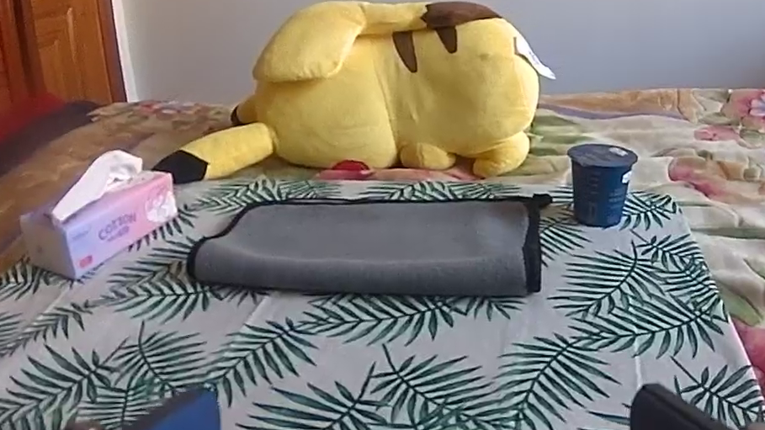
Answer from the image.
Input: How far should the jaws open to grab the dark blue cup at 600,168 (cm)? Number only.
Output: 5.3
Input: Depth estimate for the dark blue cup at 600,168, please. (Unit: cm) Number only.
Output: 55.6
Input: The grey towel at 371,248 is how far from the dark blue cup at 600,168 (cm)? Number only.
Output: 22.0
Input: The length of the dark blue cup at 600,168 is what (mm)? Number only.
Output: 81
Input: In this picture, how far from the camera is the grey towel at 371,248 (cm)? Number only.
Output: 53.4
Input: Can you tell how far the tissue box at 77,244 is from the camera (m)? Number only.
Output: 0.516
